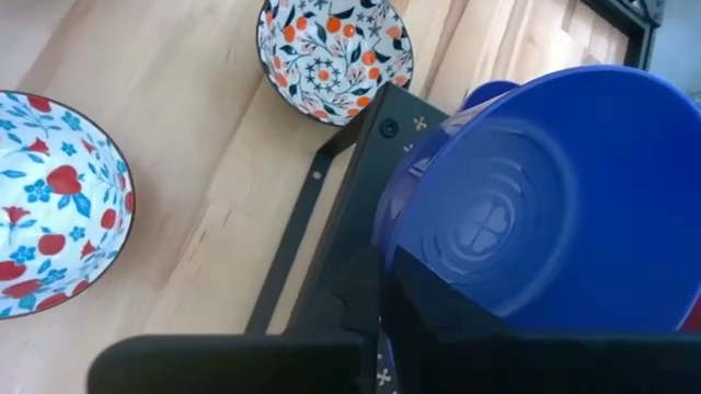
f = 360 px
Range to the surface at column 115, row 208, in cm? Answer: Looks like 22.4 cm.
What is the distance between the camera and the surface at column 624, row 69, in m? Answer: The depth is 0.103 m.
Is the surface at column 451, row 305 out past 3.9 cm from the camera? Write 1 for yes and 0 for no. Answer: 1
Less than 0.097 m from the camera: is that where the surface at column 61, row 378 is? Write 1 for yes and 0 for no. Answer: 0
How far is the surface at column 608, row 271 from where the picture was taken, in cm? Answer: Estimated at 14.0 cm.
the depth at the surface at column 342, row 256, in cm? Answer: Depth: 15.8 cm.
